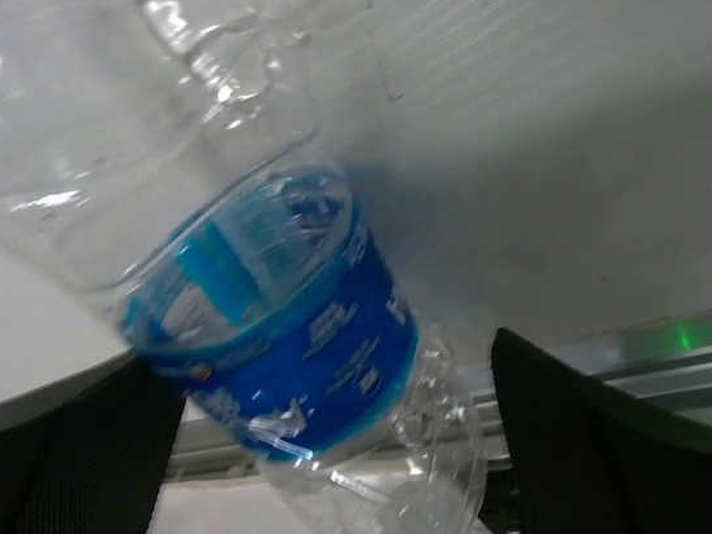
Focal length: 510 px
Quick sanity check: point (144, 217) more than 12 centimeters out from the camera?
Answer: Yes
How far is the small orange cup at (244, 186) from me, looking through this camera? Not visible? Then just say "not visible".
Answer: not visible
